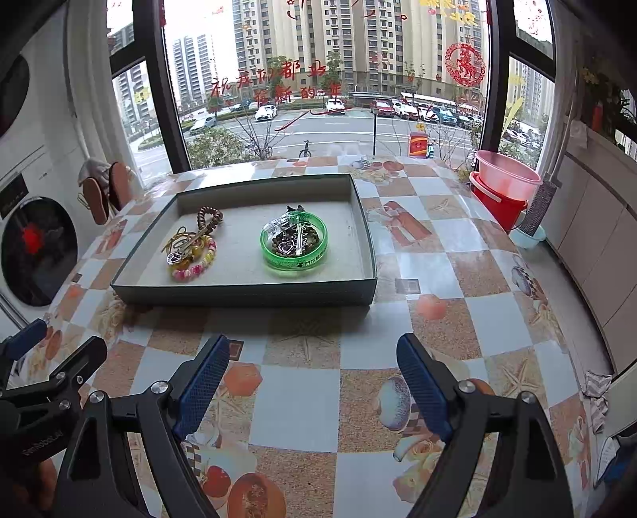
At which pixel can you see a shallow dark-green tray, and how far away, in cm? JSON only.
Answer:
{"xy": [243, 294], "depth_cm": 20.7}

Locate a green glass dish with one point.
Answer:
(295, 245)

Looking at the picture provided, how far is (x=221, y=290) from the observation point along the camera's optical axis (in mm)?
204

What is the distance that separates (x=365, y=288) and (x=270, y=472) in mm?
162

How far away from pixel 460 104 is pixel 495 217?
2.030ft

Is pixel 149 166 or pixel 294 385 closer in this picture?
pixel 294 385

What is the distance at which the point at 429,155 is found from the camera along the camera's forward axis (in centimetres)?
111.7

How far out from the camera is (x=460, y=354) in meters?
0.17

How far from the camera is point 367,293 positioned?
0.20 m

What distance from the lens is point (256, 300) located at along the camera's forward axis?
0.21m

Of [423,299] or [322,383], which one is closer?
[322,383]

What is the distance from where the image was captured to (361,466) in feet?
0.41

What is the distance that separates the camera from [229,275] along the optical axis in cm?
25.4

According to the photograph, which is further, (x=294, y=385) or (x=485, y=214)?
(x=485, y=214)

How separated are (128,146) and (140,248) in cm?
117.7

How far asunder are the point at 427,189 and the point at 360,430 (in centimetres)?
36.0

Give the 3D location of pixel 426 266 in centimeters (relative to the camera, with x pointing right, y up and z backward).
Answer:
(12.3, 0.6, -24.3)

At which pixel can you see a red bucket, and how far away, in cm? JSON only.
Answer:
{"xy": [495, 205], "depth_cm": 88.6}

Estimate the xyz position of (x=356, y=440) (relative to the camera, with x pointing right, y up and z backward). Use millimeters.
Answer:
(31, -116, -139)

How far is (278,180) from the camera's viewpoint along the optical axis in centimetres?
34.5
